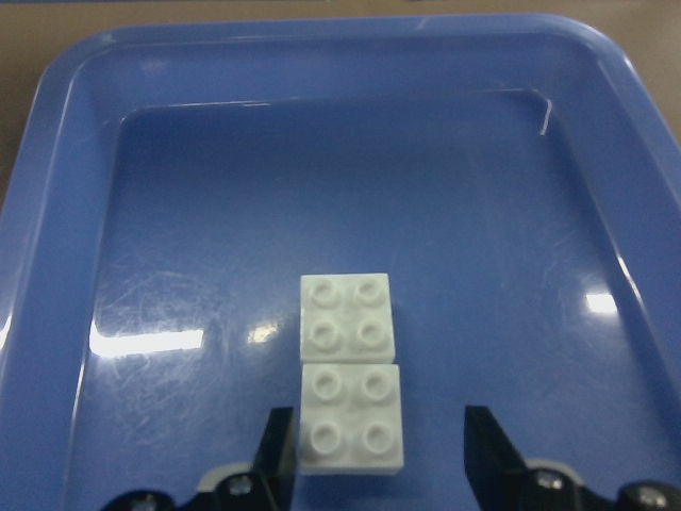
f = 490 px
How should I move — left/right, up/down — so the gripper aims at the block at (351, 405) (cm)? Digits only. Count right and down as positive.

(-0.9, -1.0)

